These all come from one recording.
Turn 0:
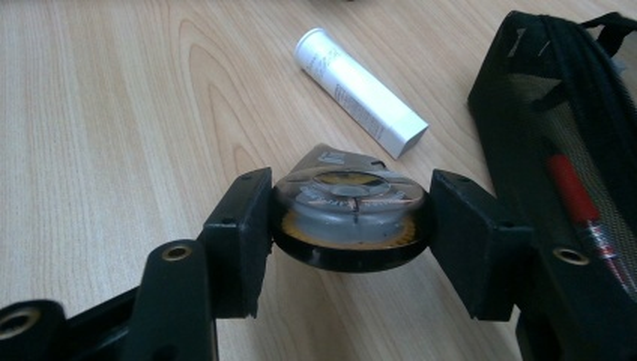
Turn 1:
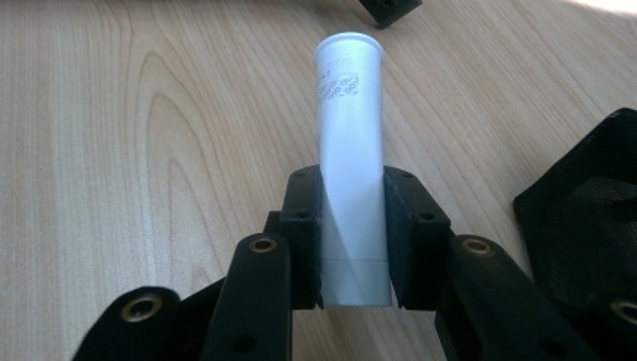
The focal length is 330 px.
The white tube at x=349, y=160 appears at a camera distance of 10.0 cm.
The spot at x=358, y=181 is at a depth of 9.7 cm.
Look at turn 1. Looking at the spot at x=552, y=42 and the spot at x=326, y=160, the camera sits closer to the spot at x=326, y=160.
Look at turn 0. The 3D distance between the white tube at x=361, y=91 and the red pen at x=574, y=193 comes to 12.3 cm.
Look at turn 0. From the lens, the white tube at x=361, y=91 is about 17.9 cm away.
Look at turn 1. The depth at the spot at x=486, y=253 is 6.9 cm.
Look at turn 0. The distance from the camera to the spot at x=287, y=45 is 22.3 cm.
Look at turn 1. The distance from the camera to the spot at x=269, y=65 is 17.0 cm.
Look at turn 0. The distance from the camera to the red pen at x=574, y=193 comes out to 16.8 cm.
